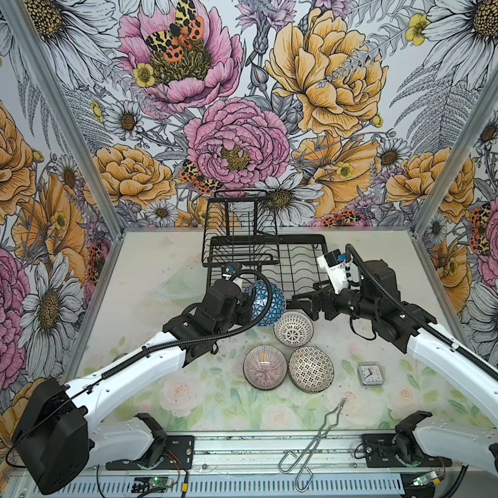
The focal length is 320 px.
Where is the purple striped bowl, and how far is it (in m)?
(265, 367), 0.867 m
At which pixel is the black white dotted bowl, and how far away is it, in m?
(311, 370), 0.858 m
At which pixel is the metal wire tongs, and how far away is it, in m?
(301, 457), 0.750 m
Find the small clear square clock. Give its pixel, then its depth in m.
(370, 374), 0.858 m
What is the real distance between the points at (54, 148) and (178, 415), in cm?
80.7
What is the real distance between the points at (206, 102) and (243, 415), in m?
0.866
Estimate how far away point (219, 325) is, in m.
0.624
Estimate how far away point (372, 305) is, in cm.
64.2
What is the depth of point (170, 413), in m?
0.812
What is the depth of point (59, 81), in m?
0.858
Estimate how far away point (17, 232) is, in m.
0.746
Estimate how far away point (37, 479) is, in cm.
40.7
